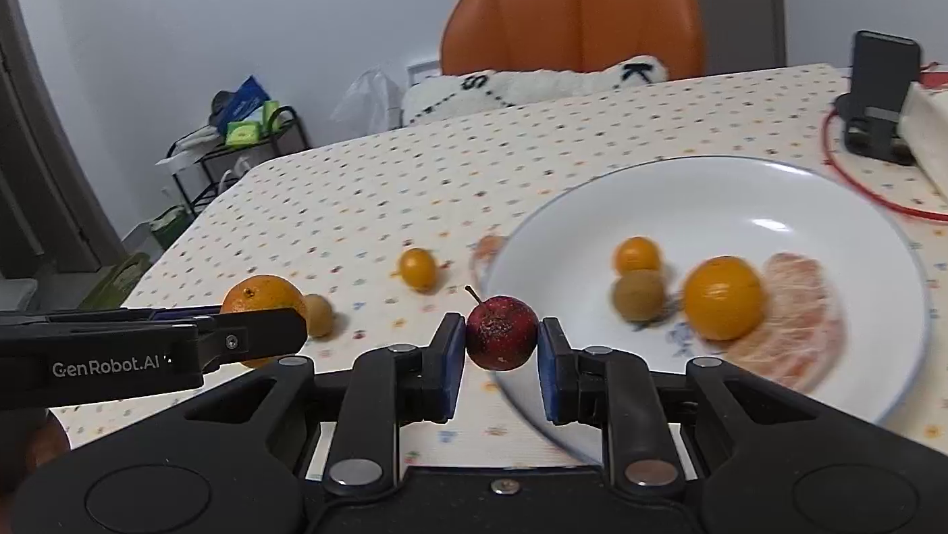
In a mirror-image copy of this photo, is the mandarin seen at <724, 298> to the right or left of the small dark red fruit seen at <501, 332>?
left
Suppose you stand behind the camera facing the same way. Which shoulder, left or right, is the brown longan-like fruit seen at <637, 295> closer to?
right
